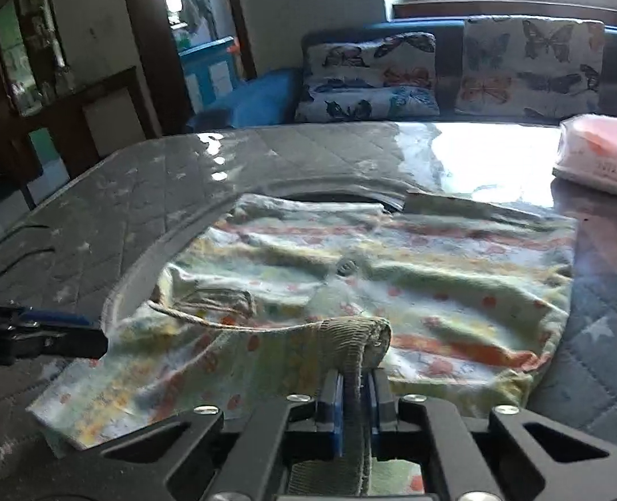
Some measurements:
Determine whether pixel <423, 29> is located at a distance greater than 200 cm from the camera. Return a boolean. false
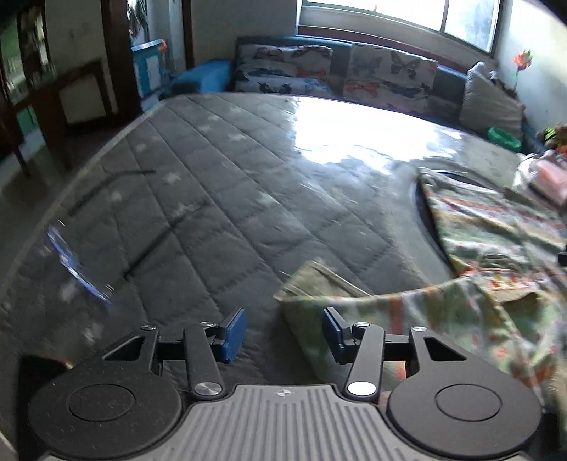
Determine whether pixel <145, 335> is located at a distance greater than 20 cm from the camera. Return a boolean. false
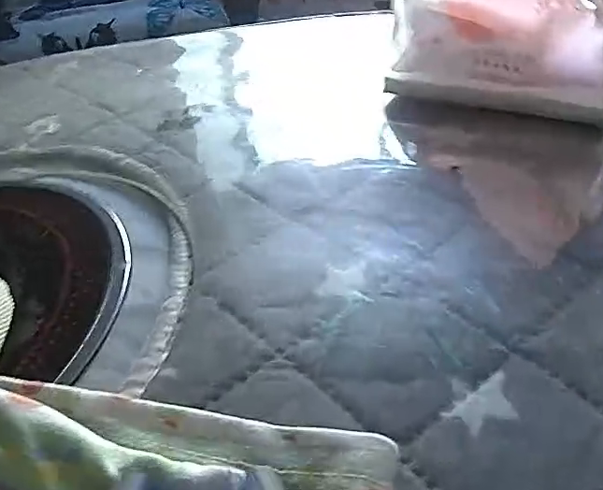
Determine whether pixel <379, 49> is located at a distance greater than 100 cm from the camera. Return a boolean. false
